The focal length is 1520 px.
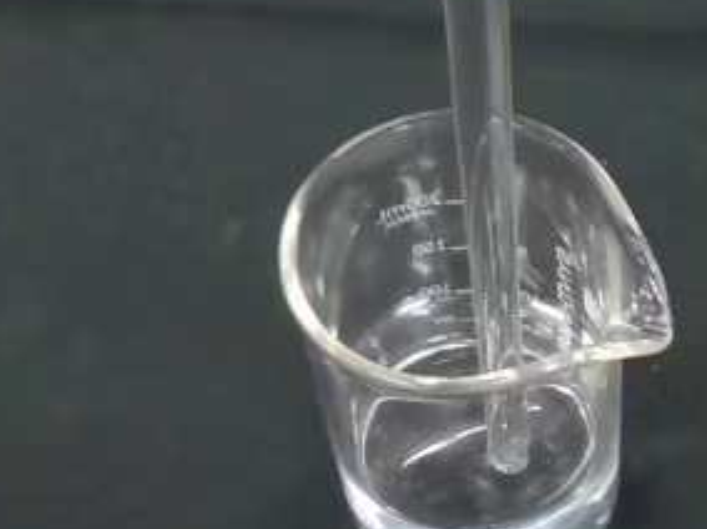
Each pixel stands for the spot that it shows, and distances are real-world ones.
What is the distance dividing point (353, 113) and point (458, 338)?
11.4 cm

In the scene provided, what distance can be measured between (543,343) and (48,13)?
228 mm

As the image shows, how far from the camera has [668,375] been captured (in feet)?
1.297

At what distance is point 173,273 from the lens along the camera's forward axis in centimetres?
42.9

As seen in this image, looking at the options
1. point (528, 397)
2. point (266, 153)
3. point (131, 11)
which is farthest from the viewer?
point (131, 11)

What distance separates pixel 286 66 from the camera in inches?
18.55

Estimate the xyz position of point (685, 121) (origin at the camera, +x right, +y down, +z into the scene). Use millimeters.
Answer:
(94, -41, 443)

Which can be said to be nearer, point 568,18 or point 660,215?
point 660,215

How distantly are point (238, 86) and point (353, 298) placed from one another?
147 millimetres

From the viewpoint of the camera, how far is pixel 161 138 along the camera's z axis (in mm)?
460

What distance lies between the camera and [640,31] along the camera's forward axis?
1.524 feet

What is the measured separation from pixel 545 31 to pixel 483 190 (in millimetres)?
147

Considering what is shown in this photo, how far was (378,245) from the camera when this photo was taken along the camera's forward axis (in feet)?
1.123

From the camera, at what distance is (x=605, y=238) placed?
1.016ft

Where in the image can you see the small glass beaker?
(465, 358)

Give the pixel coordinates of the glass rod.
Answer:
(478, 106)

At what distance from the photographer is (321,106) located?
18.12 inches

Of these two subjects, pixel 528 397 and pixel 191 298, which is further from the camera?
pixel 191 298

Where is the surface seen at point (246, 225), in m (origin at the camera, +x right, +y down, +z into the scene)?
(-0.031, -0.011, 0.437)
